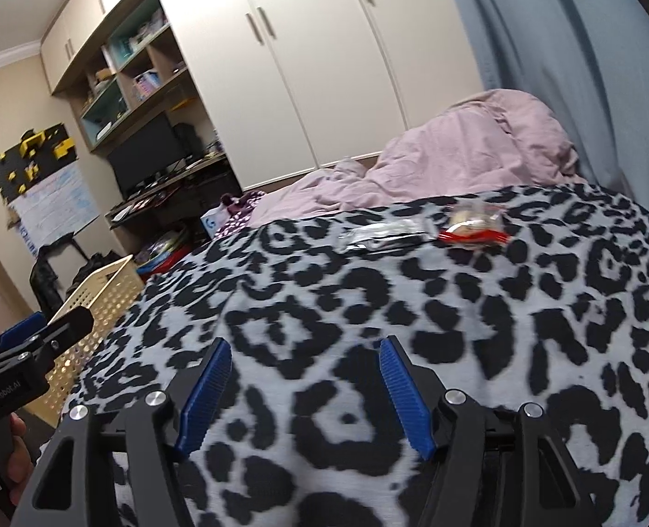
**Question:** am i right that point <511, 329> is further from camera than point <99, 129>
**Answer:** no

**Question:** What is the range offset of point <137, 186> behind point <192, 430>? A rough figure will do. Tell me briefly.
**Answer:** The depth gap between point <192, 430> and the farther point <137, 186> is 1.89 meters.

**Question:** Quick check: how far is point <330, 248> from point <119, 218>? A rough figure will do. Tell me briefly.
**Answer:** Point <330, 248> and point <119, 218> are 1.96 meters apart.

